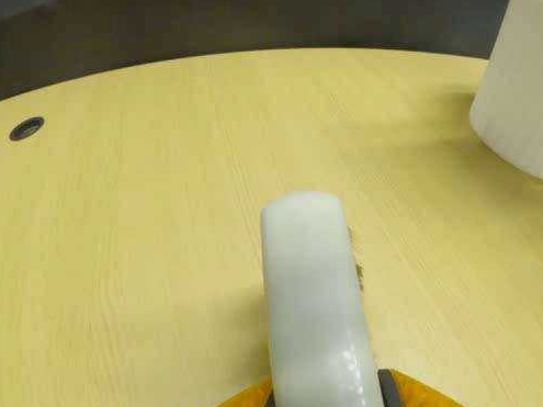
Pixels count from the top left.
the tabletop seen at (121, 261) further than 4 inches from cam
Return a boolean.
Answer:
true
the surface at (483, 388) further than 3.6 inches from cam
Return a boolean.
Answer:
true
the surface at (85, 79) further than 30 inches from cam
Return a boolean.
Answer:
false
the surface at (475, 202) further than 5.7 inches from cam
Return a boolean.
Answer:
true
the surface at (284, 233) further than 4.3 inches from cam
Return a boolean.
Answer:
true
